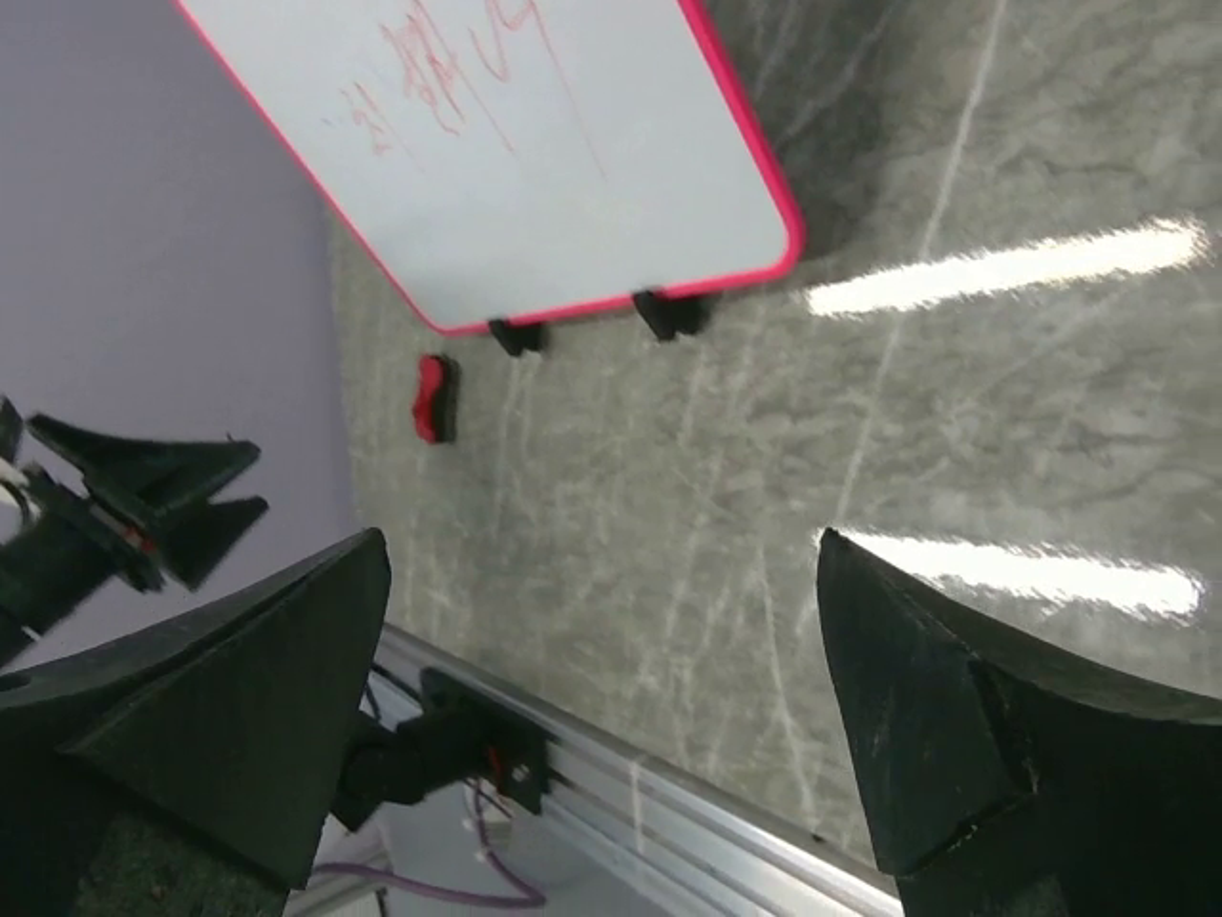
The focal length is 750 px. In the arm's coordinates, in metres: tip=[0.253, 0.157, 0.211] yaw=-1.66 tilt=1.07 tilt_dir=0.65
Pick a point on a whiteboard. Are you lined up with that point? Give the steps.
Whiteboard: pixel (537, 161)
Going straight down, the gripper lands at: (1045, 447)
Gap right in the image ≈ -0.208 m
Gap up in the image ≈ 0.122 m
Image right, in the arm's axes = (cos(yaw), sin(yaw)) = (cos(-1.66), sin(-1.66)) = (-0.089, -0.996)
Image up, in the arm's axes = (-sin(yaw), cos(yaw)) = (0.996, -0.089)
Move = gap right · image right + gap up · image up = -0.208 · (-0.089, -0.996) + 0.122 · (0.996, -0.089) = (0.140, 0.196) m
Target = tip + move = (0.253, 0.157) + (0.140, 0.196) = (0.393, 0.353) m
Length of the move = √(0.140² + 0.196²) = 0.241 m
Lined up (within 0.02 m)? 0.241 ≥ 0.02, so no
